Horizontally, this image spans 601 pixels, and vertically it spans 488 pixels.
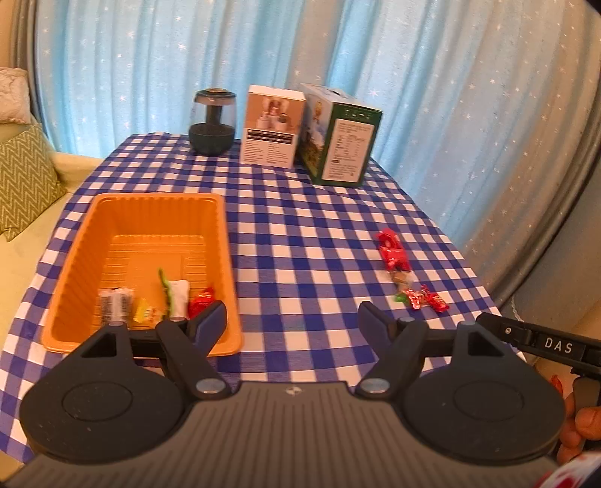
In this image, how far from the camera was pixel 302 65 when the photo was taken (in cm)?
71.7

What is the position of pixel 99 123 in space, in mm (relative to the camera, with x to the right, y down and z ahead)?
(-852, -501, 946)

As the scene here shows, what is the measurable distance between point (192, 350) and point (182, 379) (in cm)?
1.4

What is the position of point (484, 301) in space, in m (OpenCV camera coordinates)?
(0.371, 0.126, 0.442)

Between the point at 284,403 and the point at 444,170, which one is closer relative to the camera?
the point at 284,403

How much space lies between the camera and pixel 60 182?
91.2cm

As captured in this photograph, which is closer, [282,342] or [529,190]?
[282,342]

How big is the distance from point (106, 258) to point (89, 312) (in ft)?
0.346

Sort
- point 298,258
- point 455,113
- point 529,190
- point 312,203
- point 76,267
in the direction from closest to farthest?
point 76,267 < point 298,258 < point 312,203 < point 455,113 < point 529,190

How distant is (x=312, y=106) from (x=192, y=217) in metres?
0.418

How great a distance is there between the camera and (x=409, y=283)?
441 mm

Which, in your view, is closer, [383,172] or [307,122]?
[307,122]

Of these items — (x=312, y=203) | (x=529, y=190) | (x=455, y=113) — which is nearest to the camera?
(x=312, y=203)

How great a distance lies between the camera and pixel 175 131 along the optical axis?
961mm

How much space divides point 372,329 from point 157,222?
0.394 meters

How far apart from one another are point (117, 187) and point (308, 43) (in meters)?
0.638

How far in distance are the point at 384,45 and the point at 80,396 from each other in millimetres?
956

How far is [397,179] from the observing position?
1.007 m

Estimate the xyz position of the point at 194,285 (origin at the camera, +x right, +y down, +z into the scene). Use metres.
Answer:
(-0.136, 0.066, 0.365)

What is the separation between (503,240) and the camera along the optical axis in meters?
1.061

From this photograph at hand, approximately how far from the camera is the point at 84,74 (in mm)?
793

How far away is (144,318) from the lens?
0.283 m

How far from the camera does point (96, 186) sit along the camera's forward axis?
0.485 metres
